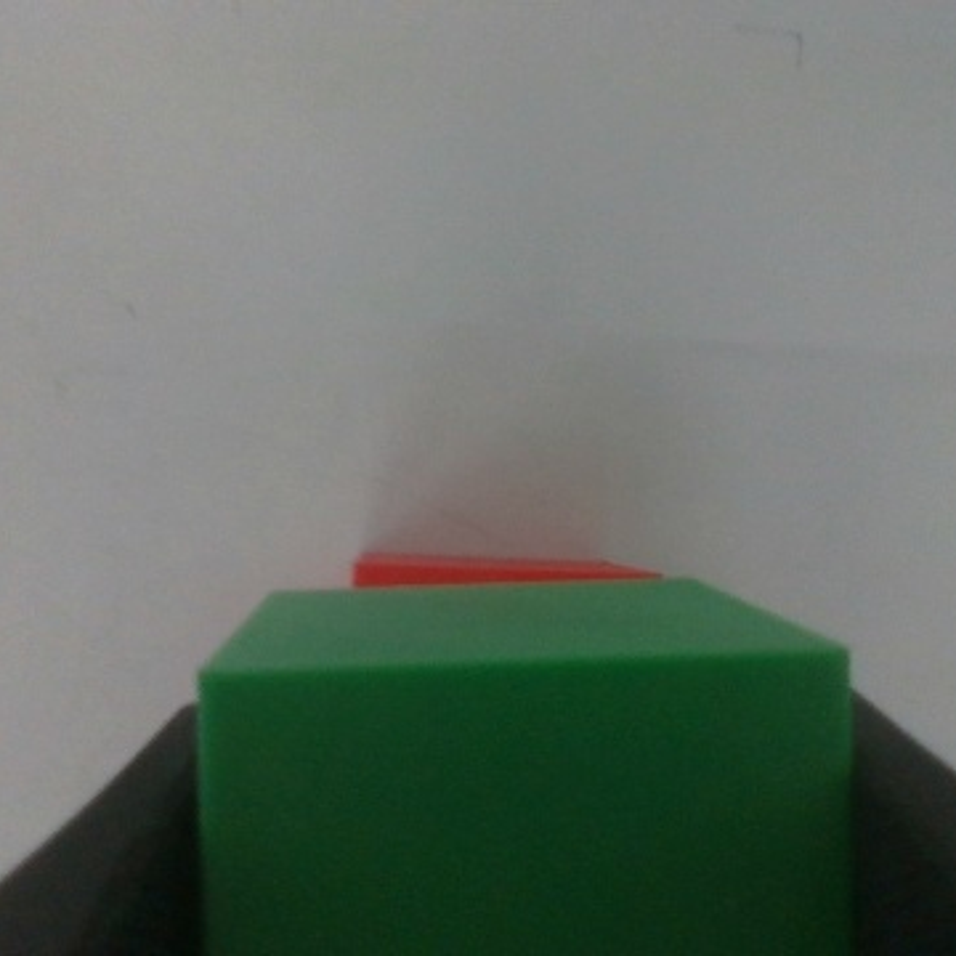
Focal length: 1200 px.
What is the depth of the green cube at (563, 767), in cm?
9.6
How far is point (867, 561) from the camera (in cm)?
23.3
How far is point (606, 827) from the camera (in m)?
0.098
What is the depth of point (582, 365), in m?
0.229
